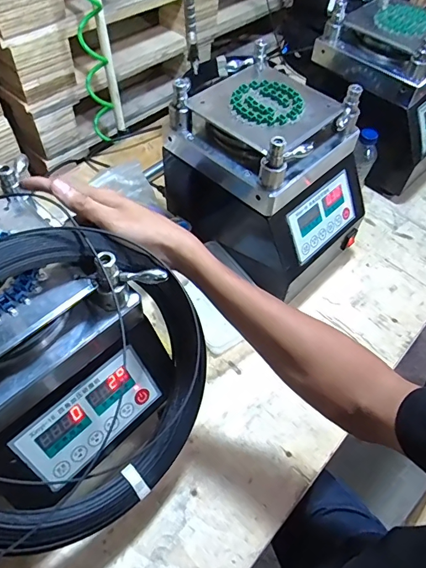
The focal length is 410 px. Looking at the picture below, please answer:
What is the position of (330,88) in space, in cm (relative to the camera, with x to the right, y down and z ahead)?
(29.6, -49.3, 104.4)

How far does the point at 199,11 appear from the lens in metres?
1.106

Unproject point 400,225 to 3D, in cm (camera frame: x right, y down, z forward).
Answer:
(39.0, -12.0, 85.4)

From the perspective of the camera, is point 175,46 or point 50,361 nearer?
point 50,361

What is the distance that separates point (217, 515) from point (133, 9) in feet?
3.197

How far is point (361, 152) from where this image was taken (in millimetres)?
788

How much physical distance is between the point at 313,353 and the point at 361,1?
0.811 meters

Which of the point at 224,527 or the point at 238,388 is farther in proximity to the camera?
the point at 238,388

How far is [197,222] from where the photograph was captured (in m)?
0.798

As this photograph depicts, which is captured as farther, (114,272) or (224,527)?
(224,527)

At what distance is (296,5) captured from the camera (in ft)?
3.573

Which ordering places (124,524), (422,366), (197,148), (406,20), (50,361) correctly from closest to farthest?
1. (50,361)
2. (124,524)
3. (197,148)
4. (406,20)
5. (422,366)

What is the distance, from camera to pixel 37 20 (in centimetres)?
78.2

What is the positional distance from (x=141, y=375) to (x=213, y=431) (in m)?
0.176

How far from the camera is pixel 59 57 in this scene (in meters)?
0.826

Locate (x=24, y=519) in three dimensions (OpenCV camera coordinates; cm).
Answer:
(-18.3, 22.8, 40.1)

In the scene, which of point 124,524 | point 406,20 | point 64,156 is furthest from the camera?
point 64,156

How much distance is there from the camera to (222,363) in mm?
658

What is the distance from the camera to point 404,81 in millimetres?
726

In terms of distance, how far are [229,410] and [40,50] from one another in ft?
2.528

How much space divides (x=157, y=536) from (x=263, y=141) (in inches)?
20.52

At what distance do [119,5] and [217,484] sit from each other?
938mm

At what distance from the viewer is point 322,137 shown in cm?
64.1
